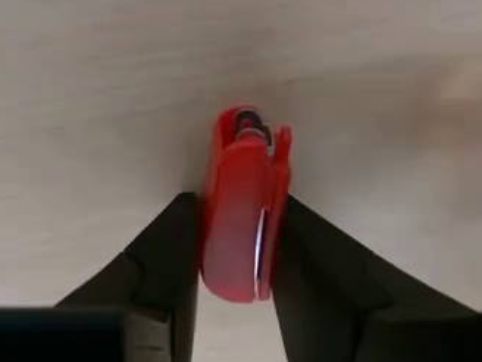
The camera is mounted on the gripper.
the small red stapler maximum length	4 centimetres
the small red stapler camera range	9 centimetres
